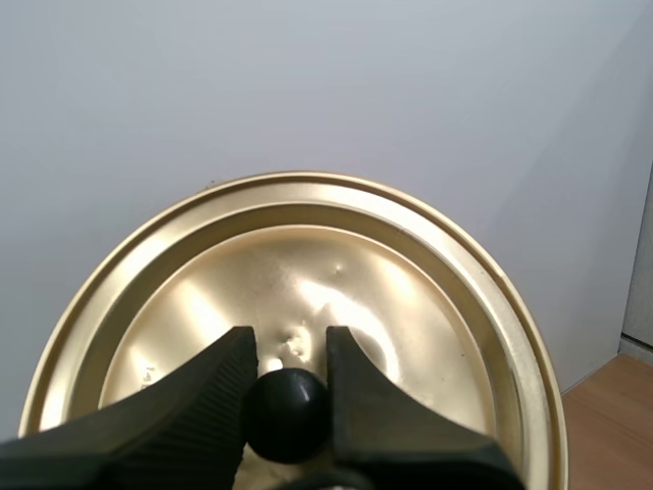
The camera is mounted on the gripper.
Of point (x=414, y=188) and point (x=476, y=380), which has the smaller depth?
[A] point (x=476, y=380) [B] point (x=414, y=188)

[A] point (x=476, y=380)

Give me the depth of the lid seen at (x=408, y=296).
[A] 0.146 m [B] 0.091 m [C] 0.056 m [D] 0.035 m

[A] 0.146 m

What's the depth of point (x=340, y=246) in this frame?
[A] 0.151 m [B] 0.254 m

[A] 0.151 m

